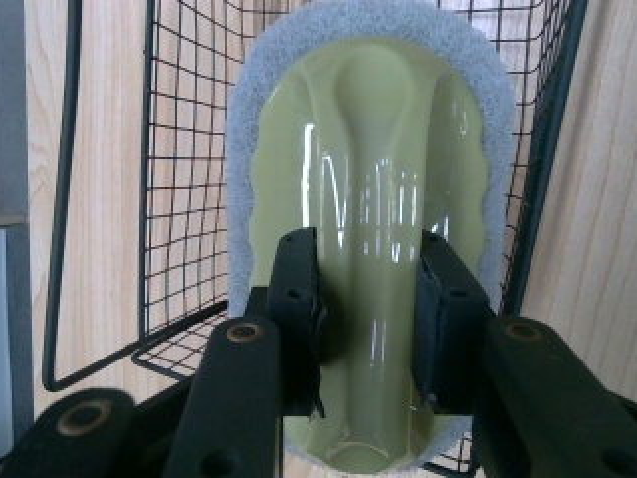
Which one's nearer, the spot at (x=634, y=210) or the glossy olive handle near (x=369, y=150)? The glossy olive handle near (x=369, y=150)
The spot at (x=166, y=331) is how far from the camera? 0.210 m
What is the depth value of the spot at (x=206, y=116)? 0.252 m
Let me know the depth of the spot at (x=389, y=54). 0.086 m
How far away does the spot at (x=341, y=220) sit from the point where this was shot? 0.087 m
Could you figure out which of the spot at (x=122, y=375) and the spot at (x=295, y=403) is farther away? The spot at (x=122, y=375)
